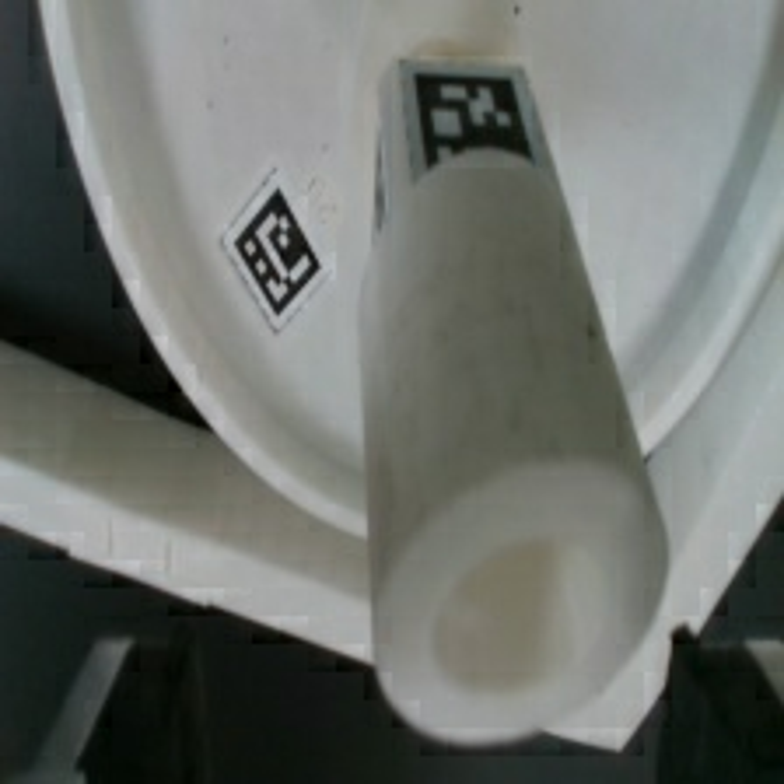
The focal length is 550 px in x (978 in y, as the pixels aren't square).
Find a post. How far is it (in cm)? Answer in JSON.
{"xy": [509, 421], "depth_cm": 6.7}
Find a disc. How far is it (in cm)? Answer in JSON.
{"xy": [194, 159], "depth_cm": 15.9}
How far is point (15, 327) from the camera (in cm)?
19.3
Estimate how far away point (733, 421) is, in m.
0.17
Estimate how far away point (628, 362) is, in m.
0.18
